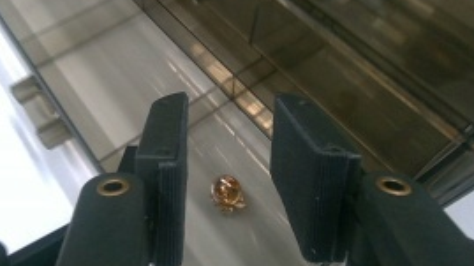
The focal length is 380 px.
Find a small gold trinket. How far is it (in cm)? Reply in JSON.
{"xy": [226, 194], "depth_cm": 14.4}
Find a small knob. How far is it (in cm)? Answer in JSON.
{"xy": [36, 108], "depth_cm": 15.4}
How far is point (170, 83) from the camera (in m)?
0.180
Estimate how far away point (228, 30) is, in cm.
15.6
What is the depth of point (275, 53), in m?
0.138
